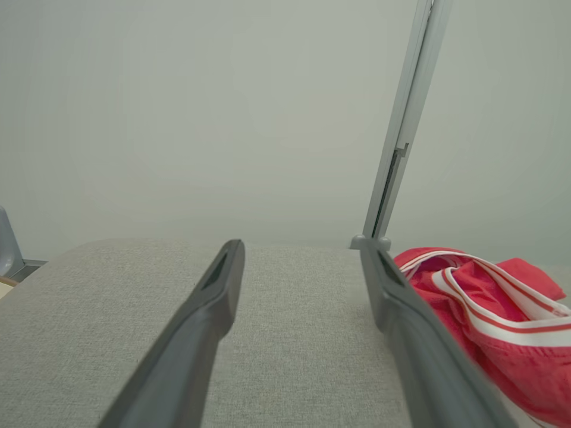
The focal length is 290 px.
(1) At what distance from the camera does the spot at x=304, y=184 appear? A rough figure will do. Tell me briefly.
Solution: Somewhere near 73cm.
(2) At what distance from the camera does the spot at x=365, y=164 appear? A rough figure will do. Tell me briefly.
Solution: Somewhere near 71cm.
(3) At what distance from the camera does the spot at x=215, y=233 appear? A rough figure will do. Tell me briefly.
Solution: Somewhere near 78cm.
